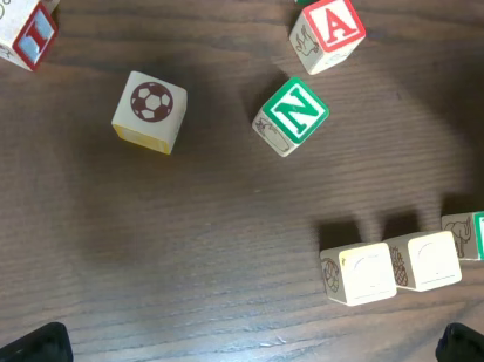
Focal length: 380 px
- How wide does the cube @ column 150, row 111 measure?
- Just about 32 mm.
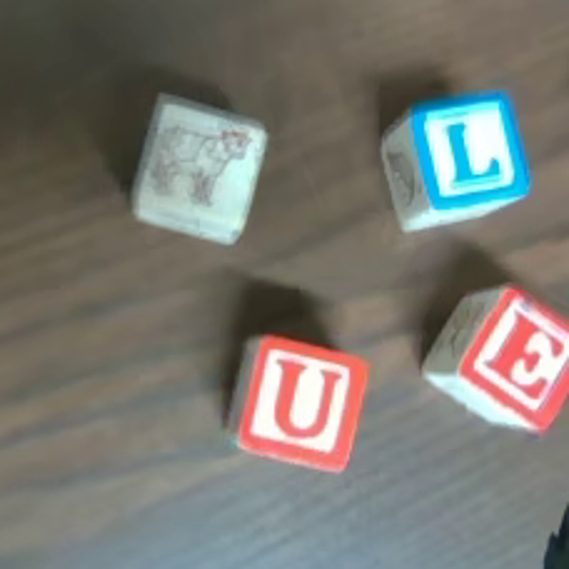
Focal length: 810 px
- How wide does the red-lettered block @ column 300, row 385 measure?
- Just about 33 mm.
